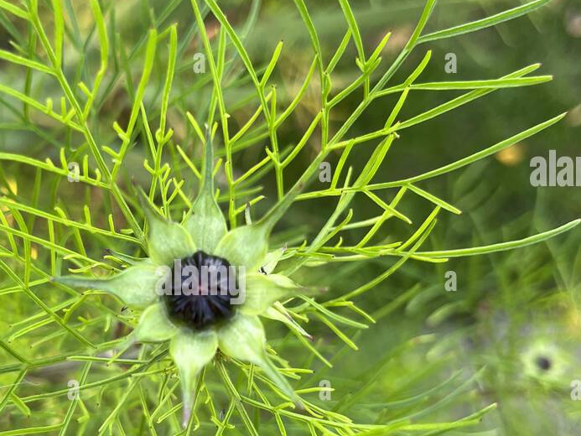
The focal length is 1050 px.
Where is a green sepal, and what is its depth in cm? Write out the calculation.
Position in the image: (123, 282)
Edge pixels: (54, 281), (162, 281)
Size in the image = 162 - 54 = 108 px
Real size ~ 1.3 cm
Distance from the camera = focal length * real size / size in the image = 1050 * 1.3 / 108 = 12.6 cm
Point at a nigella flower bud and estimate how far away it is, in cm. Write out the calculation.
Position in the image: (204, 288)
Edge pixels: (185, 425), (206, 138)
Size in the image = sqrt((206 - 185)**2 + (425 - 138)**2) = 288 px
Real size ~ 3.4 cm
Distance from the camera = focal length * real size / size in the image = 1050 * 3.4 / 288 = 12.4 cm
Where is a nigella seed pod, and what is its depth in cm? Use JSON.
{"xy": [201, 291], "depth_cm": 12.3}
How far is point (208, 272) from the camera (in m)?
0.124
